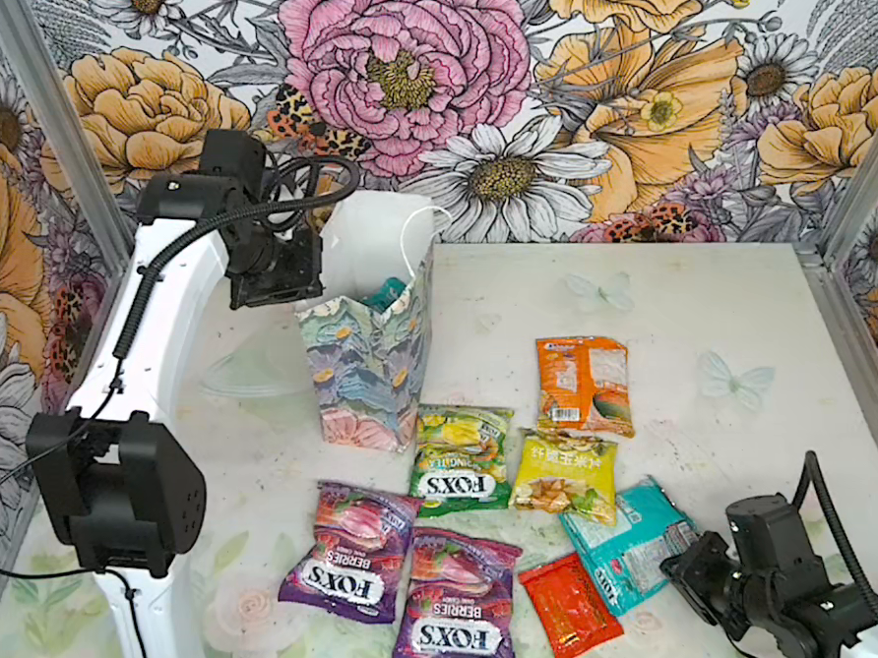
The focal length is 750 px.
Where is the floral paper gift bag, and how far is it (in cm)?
(365, 336), 84.8 cm
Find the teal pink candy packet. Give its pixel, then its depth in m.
(377, 306), 0.820 m
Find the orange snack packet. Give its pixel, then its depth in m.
(584, 385), 1.026 m
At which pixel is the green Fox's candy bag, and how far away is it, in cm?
(462, 452), 95.8 cm
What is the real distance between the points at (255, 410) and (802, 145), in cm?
90.1
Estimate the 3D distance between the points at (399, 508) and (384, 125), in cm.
54.5
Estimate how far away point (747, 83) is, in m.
1.050
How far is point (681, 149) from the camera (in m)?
1.124
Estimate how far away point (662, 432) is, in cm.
102.7
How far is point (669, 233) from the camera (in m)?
1.272
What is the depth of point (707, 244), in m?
1.279
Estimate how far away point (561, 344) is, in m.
1.093
